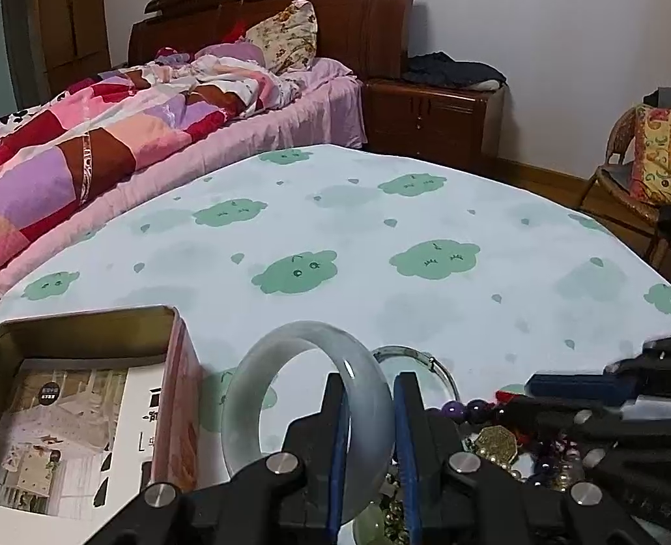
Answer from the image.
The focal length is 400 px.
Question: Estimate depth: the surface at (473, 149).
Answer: 144.5 centimetres

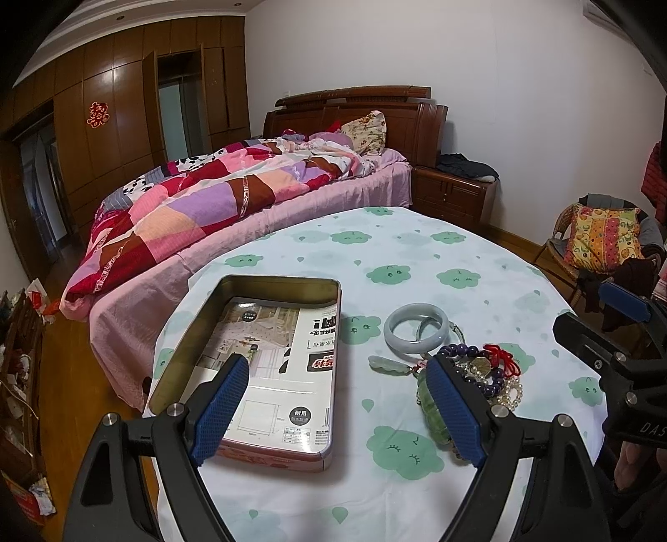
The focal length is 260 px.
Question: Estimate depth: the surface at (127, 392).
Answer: 63.0 centimetres

